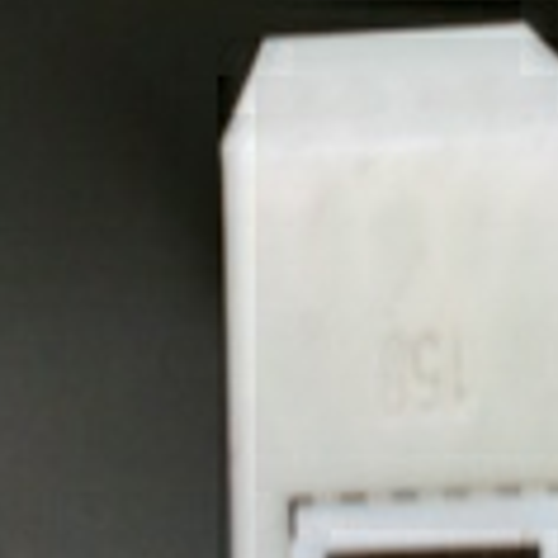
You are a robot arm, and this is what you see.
- measured depth of pixel (196,276): 0.112 metres.
- pixel (461,248) ↔ pixel (68,361) distance: 0.068 metres.
- pixel (333,328) distance to camera: 0.066 metres.
- nearer the camera, pixel (267,357) or pixel (309,26): Pixel (267,357).
- distance from camera to pixel (68,361): 0.114 metres.
- depth to pixel (461,248): 0.064 metres.
- pixel (92,262) camera depth: 0.112 metres.
